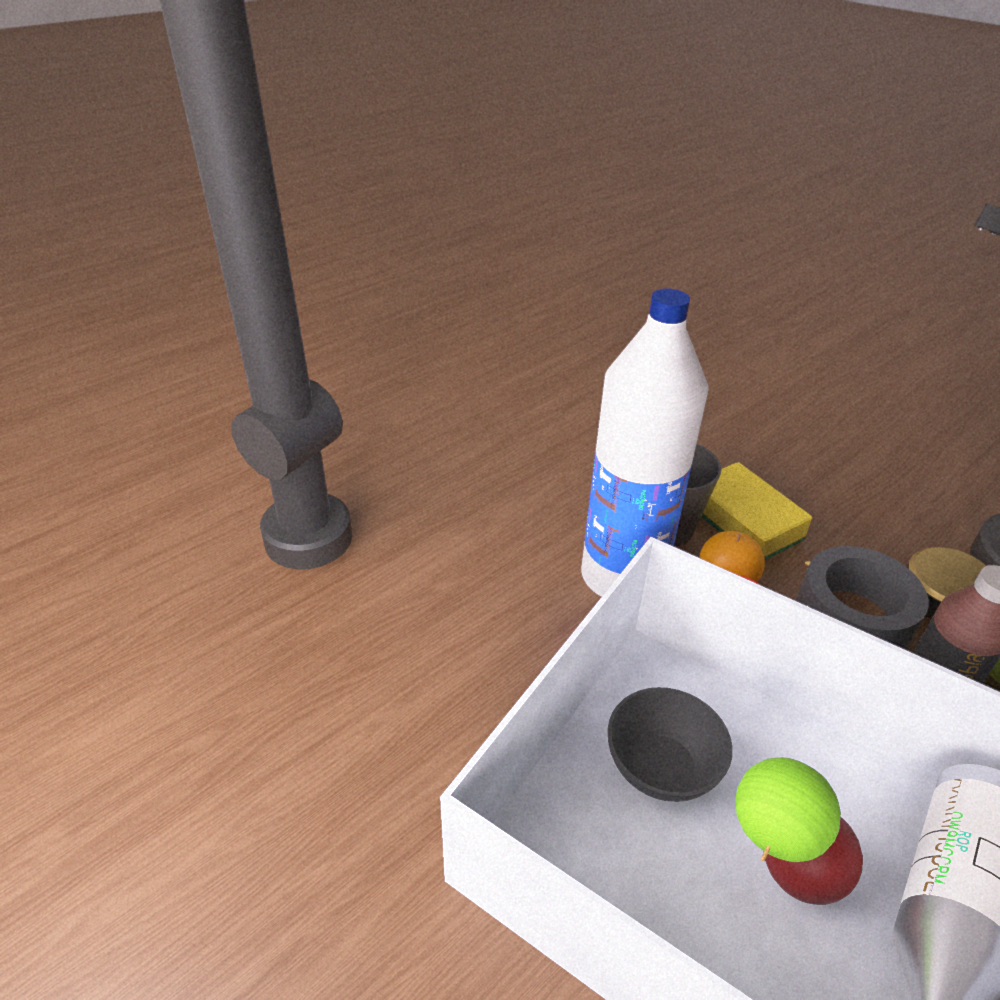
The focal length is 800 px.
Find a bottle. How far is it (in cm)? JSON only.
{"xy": [644, 442], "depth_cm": 67.3}
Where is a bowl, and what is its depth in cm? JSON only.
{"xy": [669, 744], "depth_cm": 67.2}
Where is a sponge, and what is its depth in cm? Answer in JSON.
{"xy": [755, 511], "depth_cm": 85.9}
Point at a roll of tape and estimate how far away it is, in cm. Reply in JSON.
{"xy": [869, 584], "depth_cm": 80.3}
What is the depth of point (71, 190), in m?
1.632
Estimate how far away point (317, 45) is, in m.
2.697
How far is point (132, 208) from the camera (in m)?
1.565
